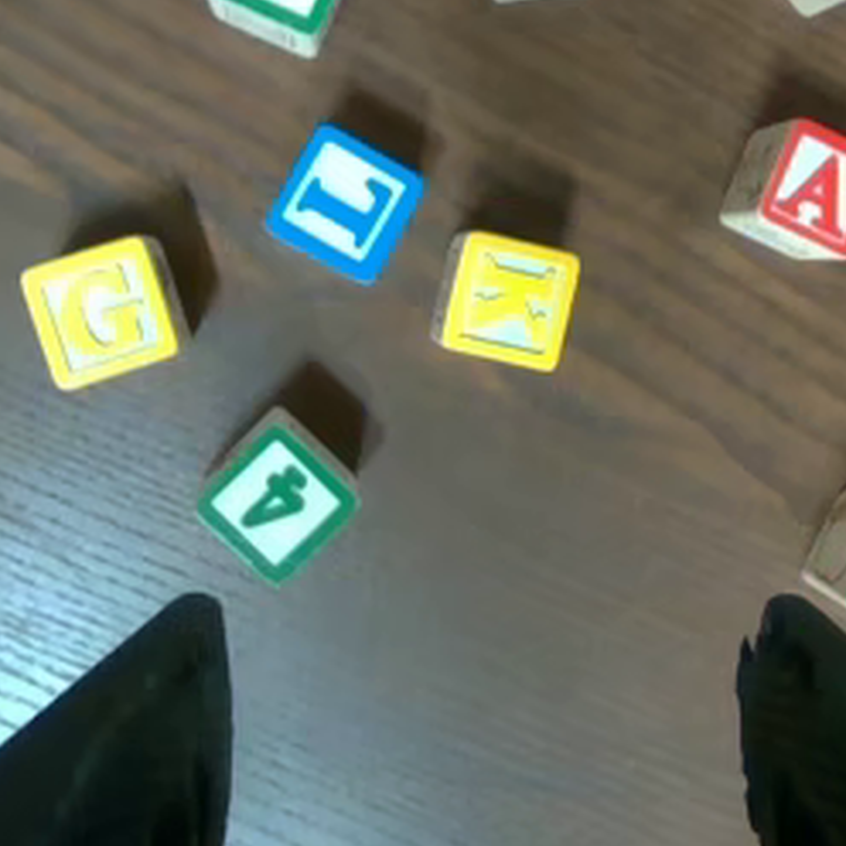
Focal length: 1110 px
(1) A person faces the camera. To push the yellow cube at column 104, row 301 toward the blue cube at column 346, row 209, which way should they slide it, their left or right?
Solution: left
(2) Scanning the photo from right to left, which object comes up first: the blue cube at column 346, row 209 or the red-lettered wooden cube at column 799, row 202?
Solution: the red-lettered wooden cube
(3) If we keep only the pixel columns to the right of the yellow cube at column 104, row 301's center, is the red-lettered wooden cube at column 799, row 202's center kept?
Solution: yes
